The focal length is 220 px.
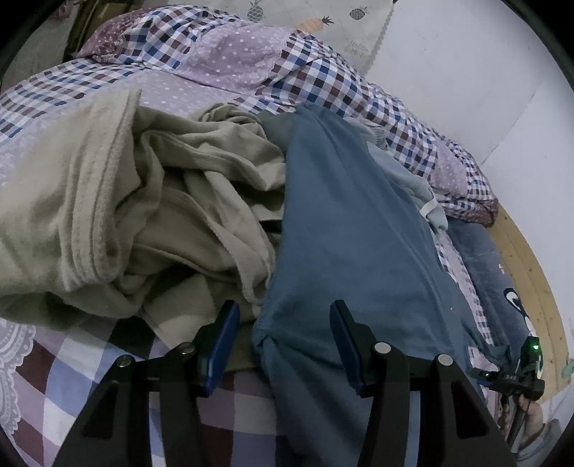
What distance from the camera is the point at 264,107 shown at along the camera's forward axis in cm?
43.7

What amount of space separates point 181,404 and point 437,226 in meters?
0.678

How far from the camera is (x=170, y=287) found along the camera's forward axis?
10.5 centimetres

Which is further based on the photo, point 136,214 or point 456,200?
point 456,200

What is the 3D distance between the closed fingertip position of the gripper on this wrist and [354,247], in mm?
91

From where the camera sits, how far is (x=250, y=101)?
423 mm

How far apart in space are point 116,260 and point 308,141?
0.629 feet

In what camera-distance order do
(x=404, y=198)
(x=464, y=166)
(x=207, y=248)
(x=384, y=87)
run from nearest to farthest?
(x=207, y=248) < (x=404, y=198) < (x=464, y=166) < (x=384, y=87)

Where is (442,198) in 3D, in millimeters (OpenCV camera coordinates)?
(666, -214, 731)

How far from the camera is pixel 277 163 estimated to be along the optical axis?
200 millimetres

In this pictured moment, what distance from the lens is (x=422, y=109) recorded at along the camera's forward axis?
0.845m

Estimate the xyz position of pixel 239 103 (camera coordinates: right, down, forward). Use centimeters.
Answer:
(-9.5, -31.6, 39.7)

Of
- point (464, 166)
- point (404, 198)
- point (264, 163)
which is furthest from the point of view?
point (464, 166)

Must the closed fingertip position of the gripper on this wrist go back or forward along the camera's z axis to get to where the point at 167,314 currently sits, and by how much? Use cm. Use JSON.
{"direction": "back", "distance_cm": 4.0}

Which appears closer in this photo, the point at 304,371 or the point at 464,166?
the point at 304,371

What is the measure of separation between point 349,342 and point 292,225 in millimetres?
93

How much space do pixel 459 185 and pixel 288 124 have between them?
85.7 cm

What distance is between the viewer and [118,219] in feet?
0.253

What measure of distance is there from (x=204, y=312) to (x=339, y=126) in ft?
0.812

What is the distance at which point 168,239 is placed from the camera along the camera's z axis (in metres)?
0.101

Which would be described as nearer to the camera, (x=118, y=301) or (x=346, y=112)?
(x=118, y=301)

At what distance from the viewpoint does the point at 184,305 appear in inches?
3.85

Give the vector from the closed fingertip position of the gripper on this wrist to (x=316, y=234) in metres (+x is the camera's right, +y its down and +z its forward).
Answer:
(0.025, -0.046, 0.034)

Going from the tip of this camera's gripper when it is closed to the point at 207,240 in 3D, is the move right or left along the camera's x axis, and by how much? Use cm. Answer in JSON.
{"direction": "left", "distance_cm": 4.1}

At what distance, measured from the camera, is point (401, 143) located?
0.590 m

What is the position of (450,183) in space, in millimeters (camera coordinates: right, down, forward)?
(667, -265, 669)

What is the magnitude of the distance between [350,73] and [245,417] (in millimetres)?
762
